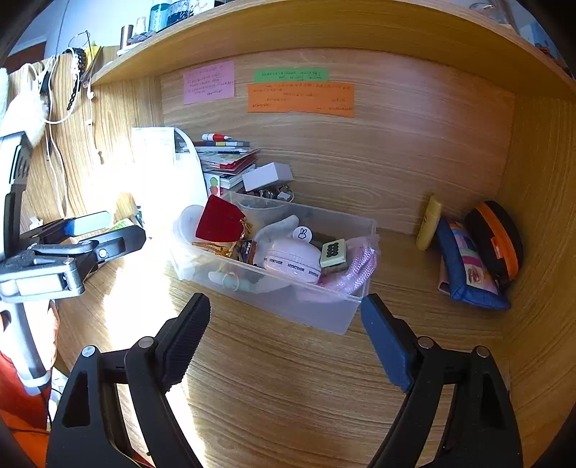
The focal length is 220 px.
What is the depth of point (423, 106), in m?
0.273
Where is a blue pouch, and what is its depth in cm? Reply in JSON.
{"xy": [464, 266], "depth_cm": 23.8}
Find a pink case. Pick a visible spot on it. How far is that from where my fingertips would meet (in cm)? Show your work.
Where the fingertips would meet: pixel (286, 301), depth ≈ 12.9 cm
Pink case: pixel (291, 260), depth ≈ 20.7 cm
Forward = object depth - fingertip depth = 20.7 - 12.9 = 7.8 cm
Right of the fingertips ≈ 0.6 cm
Down from the fingertips ≈ -1.7 cm
Distance = √(forward² + right² + down²) = √(7.8² + 0.6² + (-1.7)²) = 8.0 cm
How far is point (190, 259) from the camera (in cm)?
26.7
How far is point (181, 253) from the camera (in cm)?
26.6
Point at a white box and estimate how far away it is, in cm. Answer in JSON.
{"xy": [266, 176], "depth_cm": 38.1}
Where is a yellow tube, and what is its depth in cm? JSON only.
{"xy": [428, 223], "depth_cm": 33.7}
